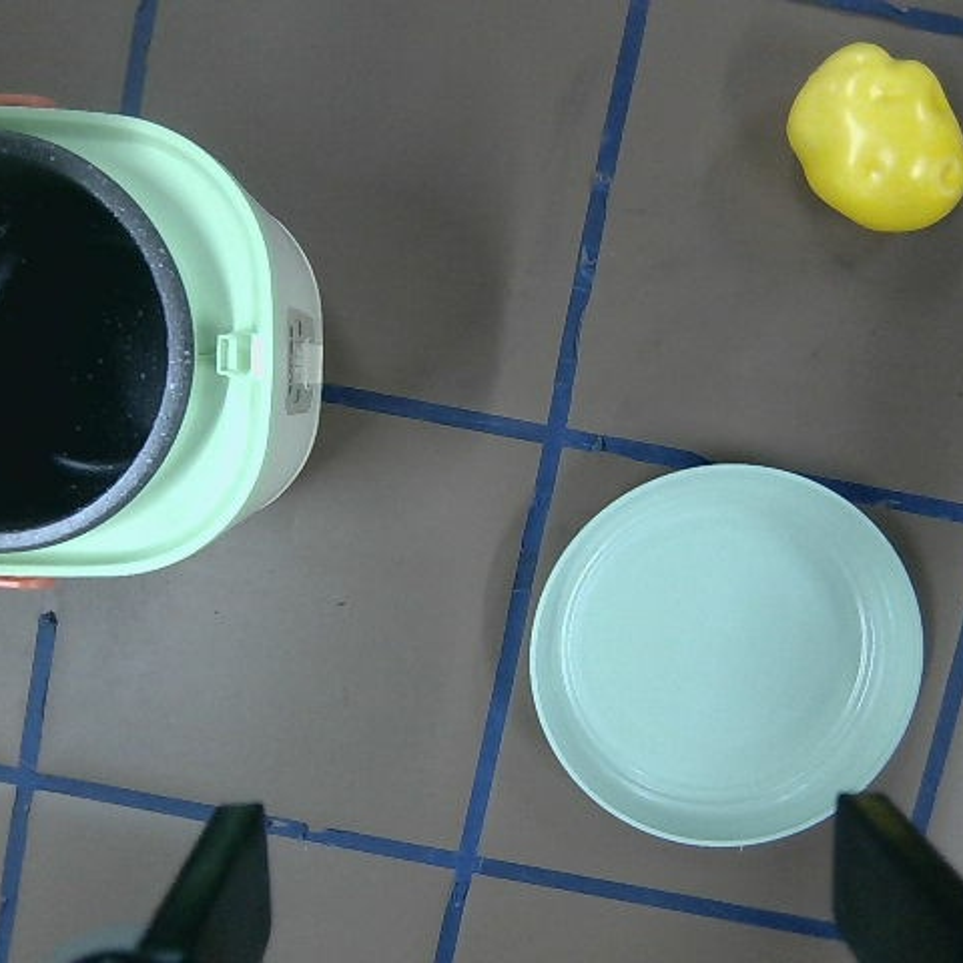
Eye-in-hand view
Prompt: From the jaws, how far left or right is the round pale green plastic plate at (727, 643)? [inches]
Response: It's 5 in to the right.

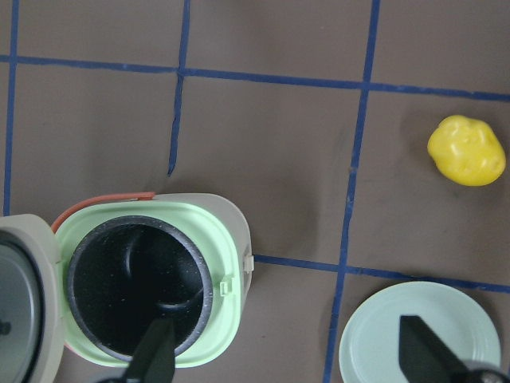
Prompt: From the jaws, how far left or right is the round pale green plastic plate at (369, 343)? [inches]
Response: It's 5 in to the right.

